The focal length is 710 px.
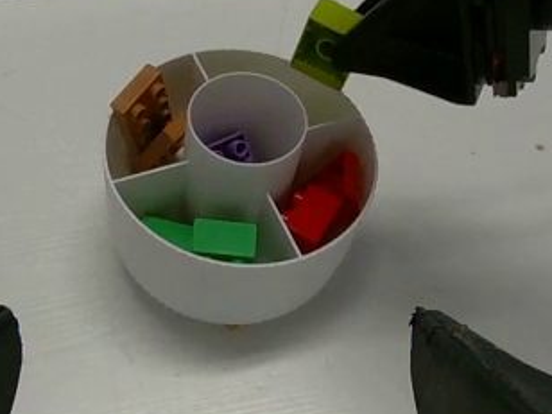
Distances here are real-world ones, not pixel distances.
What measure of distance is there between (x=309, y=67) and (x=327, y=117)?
49 mm

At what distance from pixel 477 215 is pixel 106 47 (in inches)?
11.87

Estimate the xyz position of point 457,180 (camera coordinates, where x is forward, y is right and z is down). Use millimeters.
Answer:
(518, 131, -19)

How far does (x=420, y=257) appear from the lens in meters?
0.476

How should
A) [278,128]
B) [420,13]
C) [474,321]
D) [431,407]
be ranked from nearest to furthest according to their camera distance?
[431,407] < [420,13] < [278,128] < [474,321]

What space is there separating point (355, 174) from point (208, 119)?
87 mm

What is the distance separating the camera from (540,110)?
572 millimetres

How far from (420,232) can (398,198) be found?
0.030 meters

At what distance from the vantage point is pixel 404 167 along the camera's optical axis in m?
0.517

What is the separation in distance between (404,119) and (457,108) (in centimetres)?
4.8

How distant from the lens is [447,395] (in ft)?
0.400

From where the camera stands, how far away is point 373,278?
46.1cm

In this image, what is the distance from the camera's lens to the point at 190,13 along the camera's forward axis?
57.2 centimetres

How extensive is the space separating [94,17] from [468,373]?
50.6 cm

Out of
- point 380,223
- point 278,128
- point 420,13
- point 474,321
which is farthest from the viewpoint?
point 380,223

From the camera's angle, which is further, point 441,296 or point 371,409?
point 441,296

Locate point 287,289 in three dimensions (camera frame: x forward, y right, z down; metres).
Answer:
(0.374, 0.006, 0.044)

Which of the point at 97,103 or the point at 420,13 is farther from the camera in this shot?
the point at 97,103

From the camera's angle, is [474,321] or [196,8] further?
[196,8]

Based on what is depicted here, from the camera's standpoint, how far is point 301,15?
592 mm

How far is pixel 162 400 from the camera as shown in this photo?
1.286 feet

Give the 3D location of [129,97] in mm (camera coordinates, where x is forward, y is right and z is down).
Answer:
(374, -78, -58)

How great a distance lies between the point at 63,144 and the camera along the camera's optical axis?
481 millimetres
